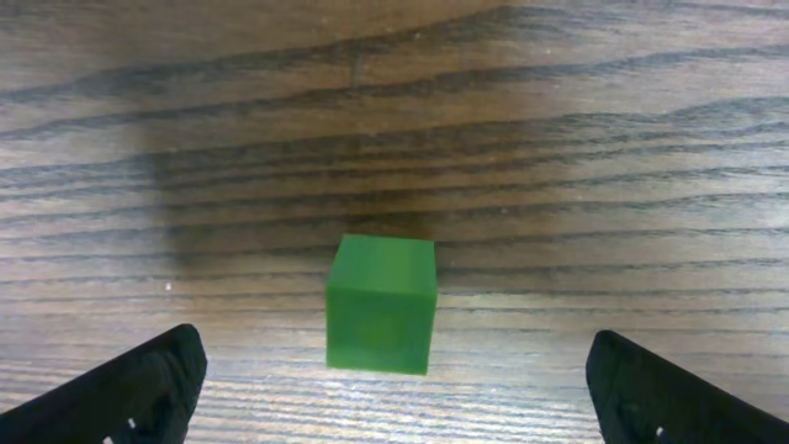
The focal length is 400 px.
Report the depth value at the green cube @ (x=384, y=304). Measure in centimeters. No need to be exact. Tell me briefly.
Estimated at 9 centimetres.

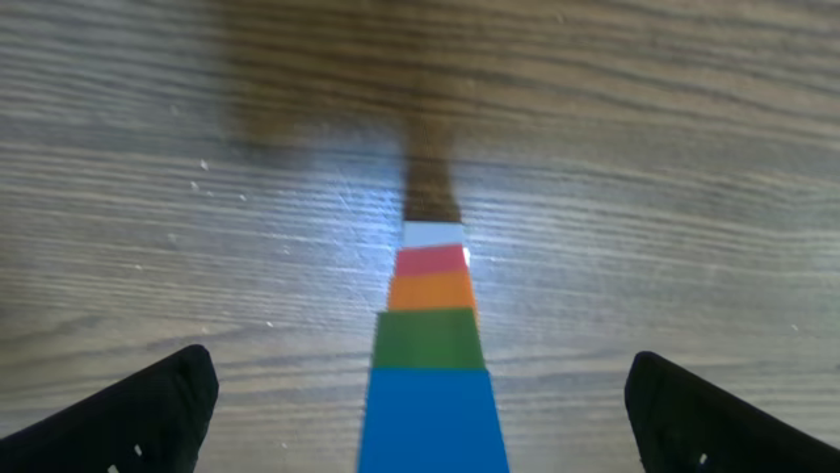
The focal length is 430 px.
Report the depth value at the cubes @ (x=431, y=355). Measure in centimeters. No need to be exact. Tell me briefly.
Estimated at 10 centimetres.

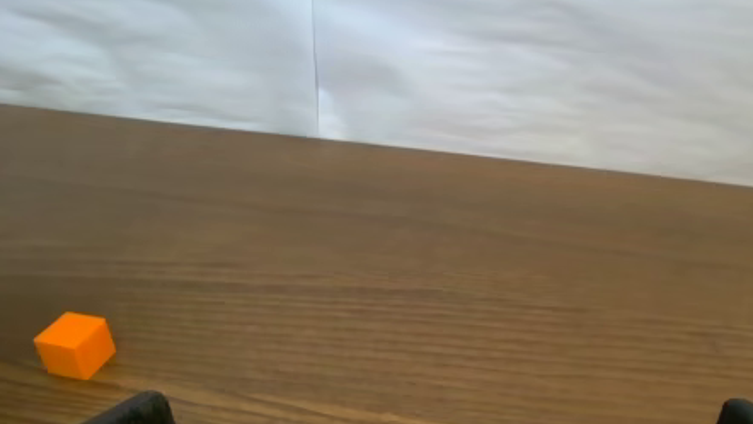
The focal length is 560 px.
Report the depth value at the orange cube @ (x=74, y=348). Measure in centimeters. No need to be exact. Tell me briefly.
Estimated at 31 centimetres.

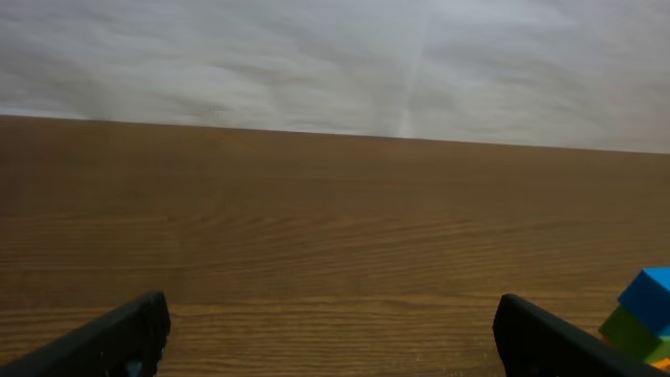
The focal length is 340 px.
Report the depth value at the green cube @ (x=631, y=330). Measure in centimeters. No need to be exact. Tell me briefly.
Estimated at 22 centimetres.

